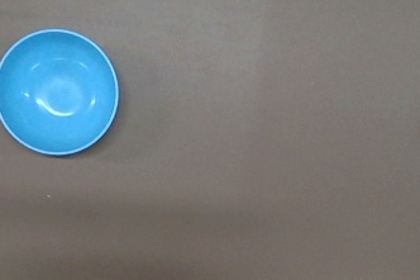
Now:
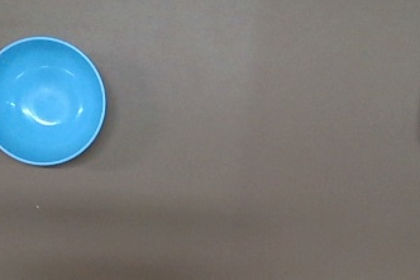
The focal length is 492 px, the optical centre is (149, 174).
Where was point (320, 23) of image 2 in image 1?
[329, 21]
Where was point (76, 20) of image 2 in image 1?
[90, 14]
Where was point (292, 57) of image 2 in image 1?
[301, 54]
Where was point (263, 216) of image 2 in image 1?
[269, 209]
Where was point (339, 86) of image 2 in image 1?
[346, 83]
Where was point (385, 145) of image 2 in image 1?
[390, 141]
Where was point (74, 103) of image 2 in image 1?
[86, 95]
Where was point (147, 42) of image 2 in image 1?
[159, 36]
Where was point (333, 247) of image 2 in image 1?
[337, 241]
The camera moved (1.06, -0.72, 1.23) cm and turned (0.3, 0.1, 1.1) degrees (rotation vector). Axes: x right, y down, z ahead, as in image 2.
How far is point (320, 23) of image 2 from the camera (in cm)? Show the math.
In image 1: (329, 21)
Lens distortion: small
With the camera's turn undone = (329, 21) rotated by (-0.3, -0.1, -1.1) degrees = (325, 21)
Disparity in x = 325 − 320 = 5 px, too small to triangulate
Depth by eye ≈ 56.9 cm
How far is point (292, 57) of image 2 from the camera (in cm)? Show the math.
In image 1: (301, 54)
Lens distortion: small
With the camera's turn undone = (301, 54) rotated by (-0.3, -0.1, -1.1) degrees = (298, 54)
Disparity in x = 298 − 292 = 6 px, too small to triangulate
Depth by eye ≈ 57.3 cm
